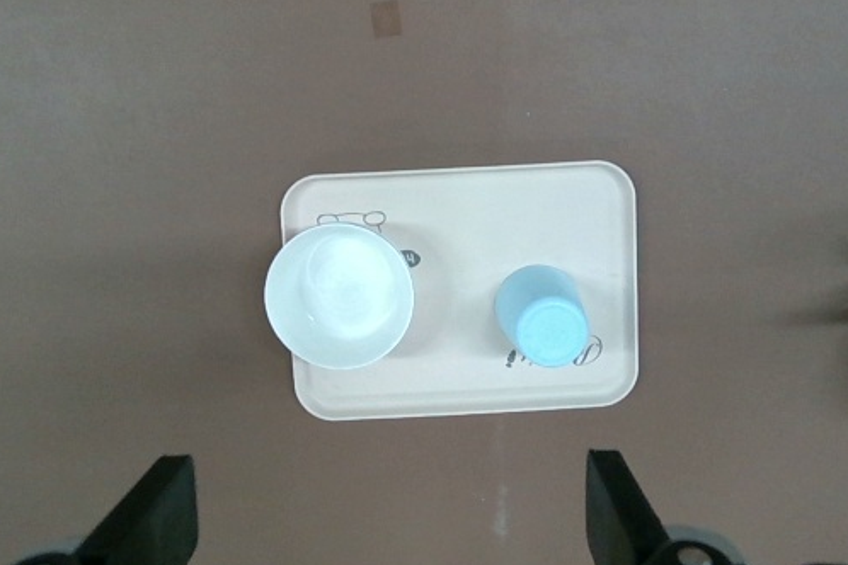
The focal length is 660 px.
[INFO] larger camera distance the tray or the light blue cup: The tray
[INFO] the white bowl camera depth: 56.8 centimeters
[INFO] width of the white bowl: 11.9 centimeters
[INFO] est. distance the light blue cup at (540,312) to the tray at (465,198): 12.8 centimeters
